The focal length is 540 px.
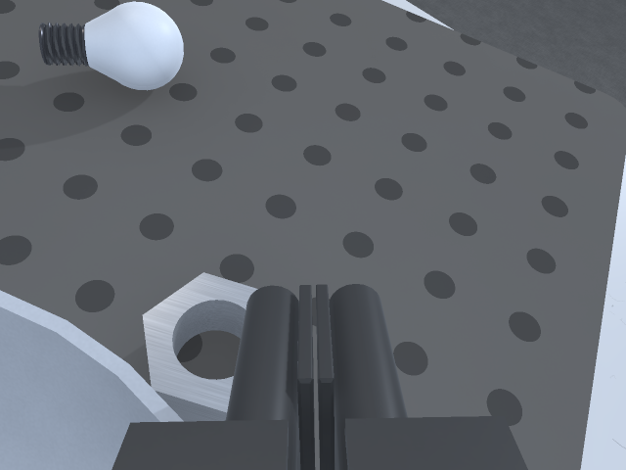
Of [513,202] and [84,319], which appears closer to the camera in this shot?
[84,319]

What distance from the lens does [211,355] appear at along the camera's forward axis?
6.72 inches

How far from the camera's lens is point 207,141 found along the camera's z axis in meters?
0.225

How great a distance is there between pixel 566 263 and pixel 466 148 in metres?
0.068

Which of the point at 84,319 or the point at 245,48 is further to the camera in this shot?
the point at 245,48

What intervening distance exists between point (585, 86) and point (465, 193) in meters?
0.124

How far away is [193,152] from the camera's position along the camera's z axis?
22.0 cm

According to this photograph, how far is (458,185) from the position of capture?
9.27 inches

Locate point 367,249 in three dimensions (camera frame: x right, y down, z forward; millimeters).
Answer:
(21, 5, 206)

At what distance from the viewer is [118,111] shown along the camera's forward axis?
227mm

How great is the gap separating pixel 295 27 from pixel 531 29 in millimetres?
2119

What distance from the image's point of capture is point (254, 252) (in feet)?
0.645

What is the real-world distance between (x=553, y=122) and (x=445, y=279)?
0.124 metres

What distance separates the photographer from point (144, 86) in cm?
22.4

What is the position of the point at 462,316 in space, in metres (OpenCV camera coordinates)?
(0.054, 0.030, 0.196)

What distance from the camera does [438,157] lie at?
244mm
